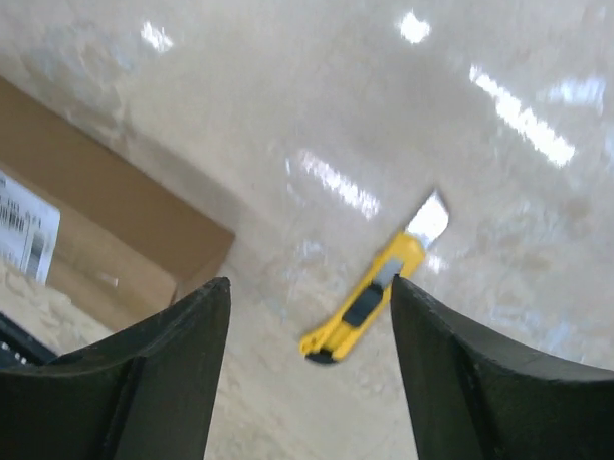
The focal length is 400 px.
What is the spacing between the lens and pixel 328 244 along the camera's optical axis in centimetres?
26.7

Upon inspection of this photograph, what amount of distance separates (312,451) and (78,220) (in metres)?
0.28

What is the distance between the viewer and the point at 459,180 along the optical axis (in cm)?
22.7

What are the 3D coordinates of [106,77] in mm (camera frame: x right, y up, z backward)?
(-134, 102, -266)

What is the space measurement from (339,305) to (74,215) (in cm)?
17.7

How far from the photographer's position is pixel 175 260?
0.23 meters

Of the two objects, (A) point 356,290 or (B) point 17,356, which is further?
(B) point 17,356

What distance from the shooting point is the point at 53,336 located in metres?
0.39

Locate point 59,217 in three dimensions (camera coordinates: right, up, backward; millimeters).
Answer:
(-143, 7, -229)

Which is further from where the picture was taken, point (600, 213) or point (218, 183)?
point (218, 183)

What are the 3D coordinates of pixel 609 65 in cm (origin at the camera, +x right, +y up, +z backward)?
(14.5, 7.9, -18.7)

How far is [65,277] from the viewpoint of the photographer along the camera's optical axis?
247mm

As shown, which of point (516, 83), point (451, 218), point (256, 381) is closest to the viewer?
point (516, 83)

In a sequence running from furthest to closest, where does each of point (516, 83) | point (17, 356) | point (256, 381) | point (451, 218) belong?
point (17, 356)
point (256, 381)
point (451, 218)
point (516, 83)

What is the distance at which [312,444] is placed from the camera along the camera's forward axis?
0.35m

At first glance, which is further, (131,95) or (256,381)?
(256,381)

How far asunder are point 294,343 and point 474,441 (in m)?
0.25

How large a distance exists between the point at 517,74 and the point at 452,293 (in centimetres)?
13.3

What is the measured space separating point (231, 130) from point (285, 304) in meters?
0.13

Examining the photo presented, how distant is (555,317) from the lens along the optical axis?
241 millimetres

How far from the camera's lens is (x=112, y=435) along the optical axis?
0.209 feet

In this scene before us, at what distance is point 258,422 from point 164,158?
0.25 m

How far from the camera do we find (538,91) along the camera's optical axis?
7.84 inches
